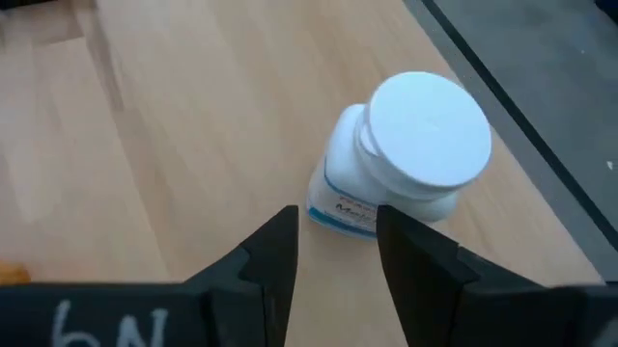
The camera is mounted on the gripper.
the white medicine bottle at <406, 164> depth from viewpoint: 86 millimeters
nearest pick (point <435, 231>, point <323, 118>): Point <435, 231>
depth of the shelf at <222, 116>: 169 millimeters
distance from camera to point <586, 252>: 1258 millimeters
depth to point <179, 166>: 156 millimeters
